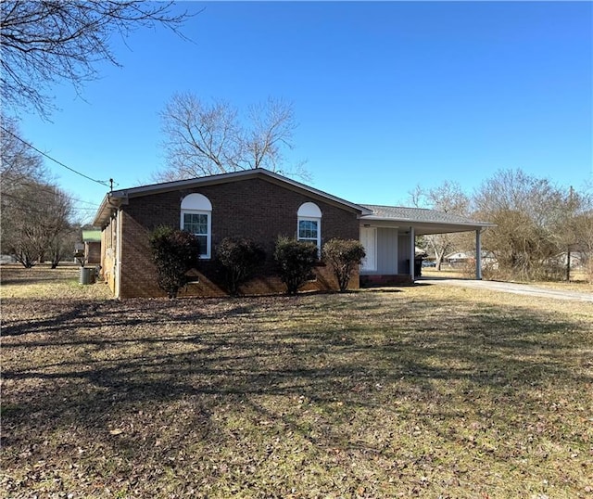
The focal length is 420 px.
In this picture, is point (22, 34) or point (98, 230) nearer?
point (22, 34)

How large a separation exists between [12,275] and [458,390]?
978 inches

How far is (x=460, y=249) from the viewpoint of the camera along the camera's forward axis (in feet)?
95.7

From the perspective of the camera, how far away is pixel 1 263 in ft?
133

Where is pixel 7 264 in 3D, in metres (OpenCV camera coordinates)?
(-27.60, 1.46, 40.19)

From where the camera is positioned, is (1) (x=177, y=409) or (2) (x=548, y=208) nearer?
(1) (x=177, y=409)

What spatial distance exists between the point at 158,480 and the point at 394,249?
1641 cm

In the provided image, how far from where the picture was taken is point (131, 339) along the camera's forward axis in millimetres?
6586

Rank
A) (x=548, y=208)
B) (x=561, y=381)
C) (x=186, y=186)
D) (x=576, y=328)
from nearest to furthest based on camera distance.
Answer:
(x=561, y=381) < (x=576, y=328) < (x=186, y=186) < (x=548, y=208)

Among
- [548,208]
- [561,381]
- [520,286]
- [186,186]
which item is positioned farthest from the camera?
[548,208]

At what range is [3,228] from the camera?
27.7 metres

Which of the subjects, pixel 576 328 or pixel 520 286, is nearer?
pixel 576 328

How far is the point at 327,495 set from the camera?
256cm

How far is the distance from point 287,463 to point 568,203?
2556cm

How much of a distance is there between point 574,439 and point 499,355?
2.45 metres

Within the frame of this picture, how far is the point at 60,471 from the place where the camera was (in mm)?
2852

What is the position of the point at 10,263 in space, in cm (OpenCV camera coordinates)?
(-2971, 149, 4369)

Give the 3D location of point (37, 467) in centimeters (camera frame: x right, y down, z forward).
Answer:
(-180, 151, 292)

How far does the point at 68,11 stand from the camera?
5906 mm

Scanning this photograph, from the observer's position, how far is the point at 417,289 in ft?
47.4

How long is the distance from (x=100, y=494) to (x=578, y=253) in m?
25.9

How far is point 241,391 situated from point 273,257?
28.2 feet

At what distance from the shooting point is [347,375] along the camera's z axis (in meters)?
4.82
